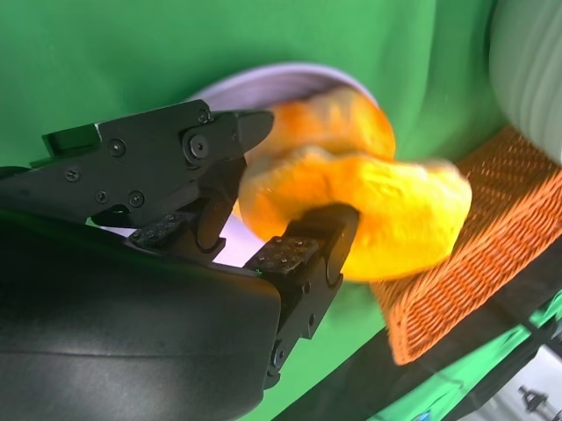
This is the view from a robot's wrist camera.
Input: Pick the nearer of the spot at column 454, row 388 and the spot at column 128, row 37.
Output: the spot at column 128, row 37
Input: how far the spot at column 441, row 50 from the spot at column 128, row 37
Output: 21.2 cm
Input: Can you tell how far the spot at column 322, row 402 is from the camera?
Output: 77.7 cm
Input: Determine whether the spot at column 396, row 355 is positioned farther from the camera than the spot at column 441, row 50.
Output: yes
Input: Can you tell how far the spot at column 500, row 321 is from the camera?
Output: 79.5 cm
Input: Less than 58 cm from the camera: is that where the spot at column 512, row 393 is?
Output: no
